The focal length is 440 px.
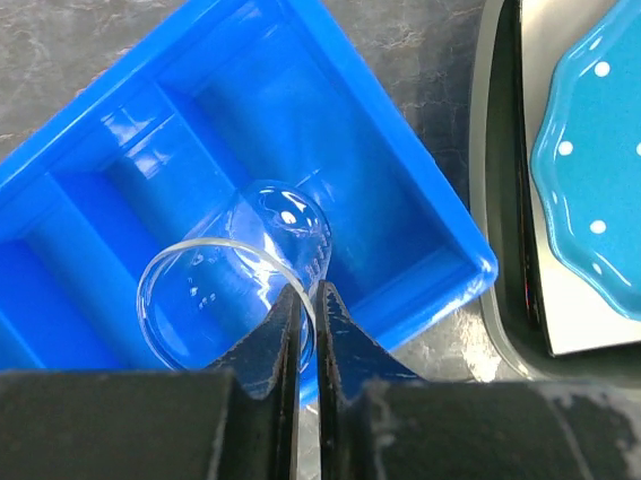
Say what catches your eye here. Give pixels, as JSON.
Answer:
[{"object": "small clear beaker", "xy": [234, 278]}]

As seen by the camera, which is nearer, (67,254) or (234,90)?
(234,90)

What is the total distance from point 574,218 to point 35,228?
0.354m

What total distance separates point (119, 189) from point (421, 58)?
0.727 feet

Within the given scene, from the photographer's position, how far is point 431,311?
222 mm

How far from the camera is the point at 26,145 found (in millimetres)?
223

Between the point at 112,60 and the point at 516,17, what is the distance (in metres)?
0.255

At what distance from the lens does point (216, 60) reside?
0.263m

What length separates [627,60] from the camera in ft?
0.738

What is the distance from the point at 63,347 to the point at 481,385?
0.328 metres

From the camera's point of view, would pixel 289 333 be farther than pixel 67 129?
No

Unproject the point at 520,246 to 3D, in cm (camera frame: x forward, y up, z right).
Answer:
(27.1, -0.4, 12.2)

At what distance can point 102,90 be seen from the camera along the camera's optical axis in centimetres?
21.6

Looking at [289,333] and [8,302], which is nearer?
[289,333]

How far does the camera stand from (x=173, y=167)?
301mm

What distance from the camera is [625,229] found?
0.797ft

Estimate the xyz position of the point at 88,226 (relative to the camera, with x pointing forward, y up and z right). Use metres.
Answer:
(0.254, 0.008, -0.135)

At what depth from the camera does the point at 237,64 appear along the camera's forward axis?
0.284 meters
